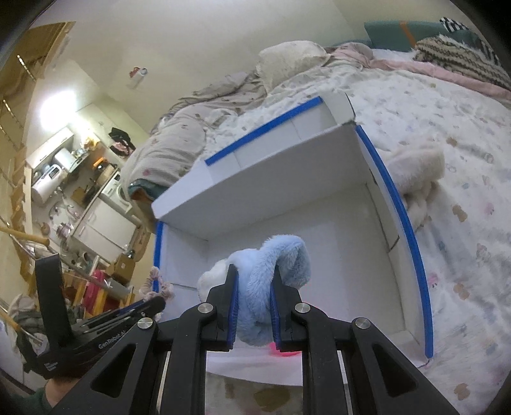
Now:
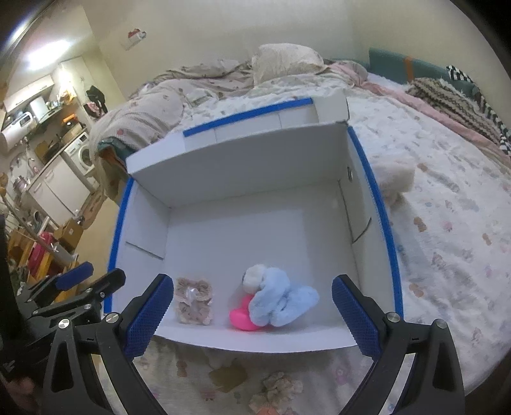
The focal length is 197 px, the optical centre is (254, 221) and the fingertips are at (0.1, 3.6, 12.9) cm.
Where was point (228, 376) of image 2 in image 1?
[271, 398]
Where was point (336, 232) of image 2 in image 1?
[370, 242]
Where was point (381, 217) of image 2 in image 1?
[402, 221]
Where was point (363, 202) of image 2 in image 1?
[387, 206]
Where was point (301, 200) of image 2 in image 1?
[332, 212]
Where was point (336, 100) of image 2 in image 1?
[340, 98]
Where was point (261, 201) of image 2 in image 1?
[292, 220]
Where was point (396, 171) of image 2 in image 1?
[422, 159]
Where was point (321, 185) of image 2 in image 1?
[349, 191]
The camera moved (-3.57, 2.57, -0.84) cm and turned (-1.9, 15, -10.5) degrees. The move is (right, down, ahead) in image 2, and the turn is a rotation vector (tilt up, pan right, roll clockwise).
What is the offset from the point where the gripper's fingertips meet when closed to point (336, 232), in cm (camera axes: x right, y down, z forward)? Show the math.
Same point in image 1: (370, 242)
Lens distortion: too large to triangulate
Estimated depth ~ 26.8 cm
Right of the camera ~ 12.0 cm
Down from the camera ~ 1.6 cm
From the fingertips = (right, down, depth) - fingertips = (12.0, 1.6, 26.8) - (0.1, 3.6, 12.9) = (11.9, -2.0, 13.9) cm
Between the fingers? no
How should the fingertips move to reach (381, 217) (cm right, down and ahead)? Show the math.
Same point in image 1: (402, 221)
Lens distortion: too large to triangulate
Estimated depth ~ 14.9 cm
Right of the camera ~ 11.4 cm
Down from the camera ~ -0.3 cm
From the fingertips = (right, down, depth) - fingertips = (11.4, -0.3, 14.9) - (0.1, 3.6, 12.9) = (11.3, -3.9, 2.0) cm
Between the fingers? no
